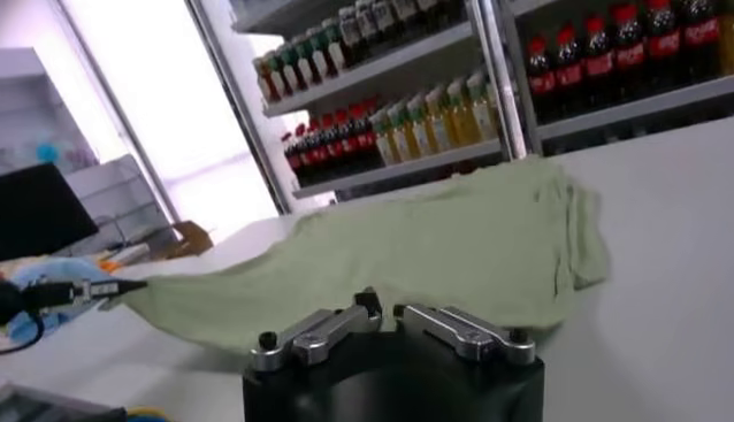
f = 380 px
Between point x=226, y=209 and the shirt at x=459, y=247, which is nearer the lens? The shirt at x=459, y=247 is closer.
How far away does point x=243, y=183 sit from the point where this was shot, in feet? 9.0ft.
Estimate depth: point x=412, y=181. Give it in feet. 5.3ft, roughly.
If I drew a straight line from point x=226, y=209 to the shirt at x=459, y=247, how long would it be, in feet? Best guess: 8.9ft.
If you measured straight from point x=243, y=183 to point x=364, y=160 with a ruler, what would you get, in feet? The distance is about 5.0ft.
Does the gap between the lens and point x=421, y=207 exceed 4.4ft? No
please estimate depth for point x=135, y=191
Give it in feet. It's about 10.4ft away.
